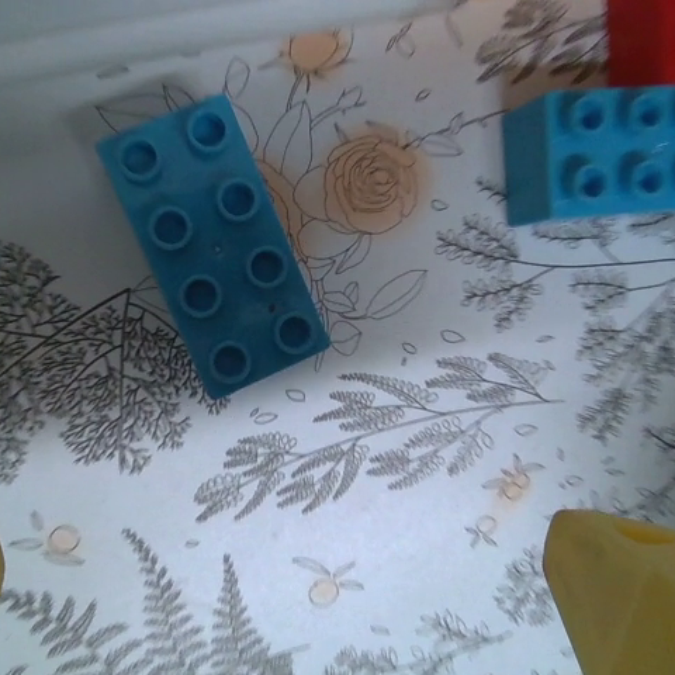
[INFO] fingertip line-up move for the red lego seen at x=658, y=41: 10.0 cm to the right, 8.0 cm up
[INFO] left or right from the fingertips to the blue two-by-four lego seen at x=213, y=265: left
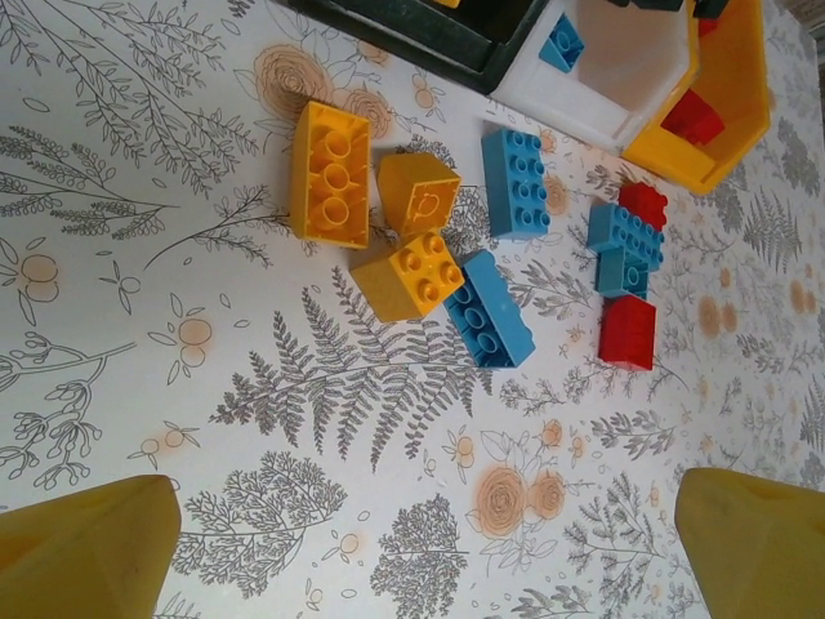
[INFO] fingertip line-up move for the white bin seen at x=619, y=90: 13.8 cm to the right, 5.8 cm up
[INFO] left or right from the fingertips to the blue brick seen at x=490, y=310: right
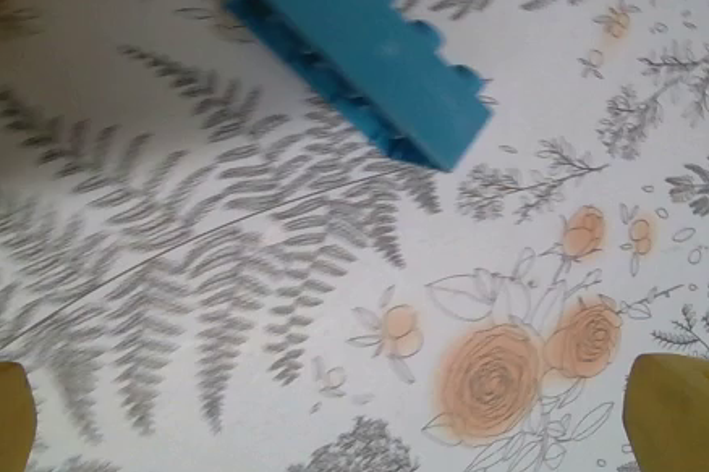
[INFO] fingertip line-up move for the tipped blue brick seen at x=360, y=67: 0.7 cm to the right, 2.9 cm up
